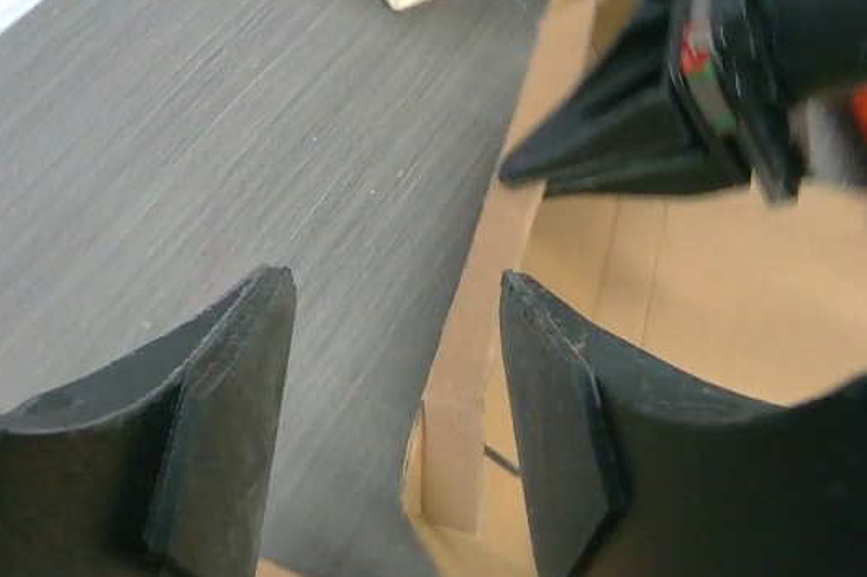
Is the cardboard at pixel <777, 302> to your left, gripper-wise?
no
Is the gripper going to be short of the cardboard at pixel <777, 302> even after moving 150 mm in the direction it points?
no
